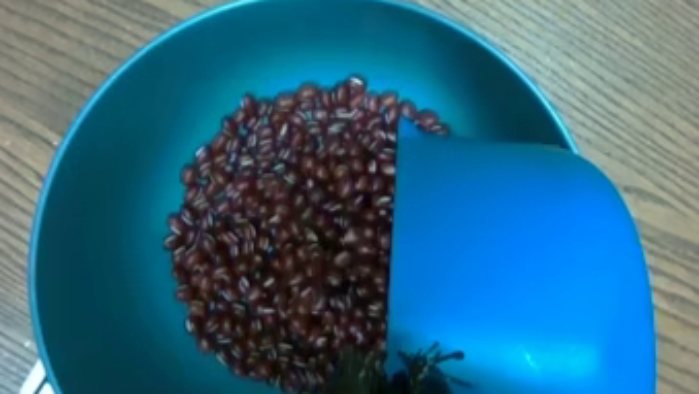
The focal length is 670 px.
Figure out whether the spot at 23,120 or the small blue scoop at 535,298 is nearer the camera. The small blue scoop at 535,298.
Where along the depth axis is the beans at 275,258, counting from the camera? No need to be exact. 0.25 meters.
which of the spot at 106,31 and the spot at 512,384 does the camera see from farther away The spot at 106,31.
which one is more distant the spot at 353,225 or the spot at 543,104 The spot at 353,225.
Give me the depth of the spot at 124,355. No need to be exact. 0.23 meters.
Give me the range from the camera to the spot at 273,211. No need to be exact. 0.25 meters.
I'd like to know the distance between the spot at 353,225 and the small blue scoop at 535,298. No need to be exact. 0.14 meters.
